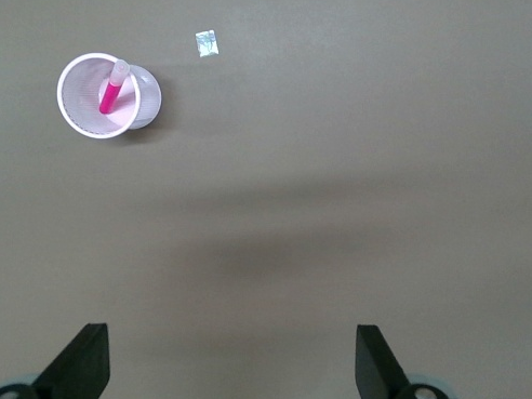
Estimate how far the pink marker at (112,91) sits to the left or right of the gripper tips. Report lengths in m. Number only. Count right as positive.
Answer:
-0.16
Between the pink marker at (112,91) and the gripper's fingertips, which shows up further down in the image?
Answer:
the gripper's fingertips
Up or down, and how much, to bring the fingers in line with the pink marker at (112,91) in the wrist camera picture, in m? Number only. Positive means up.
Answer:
+0.13
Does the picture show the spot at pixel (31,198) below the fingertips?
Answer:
no
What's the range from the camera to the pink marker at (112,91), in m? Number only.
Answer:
0.47
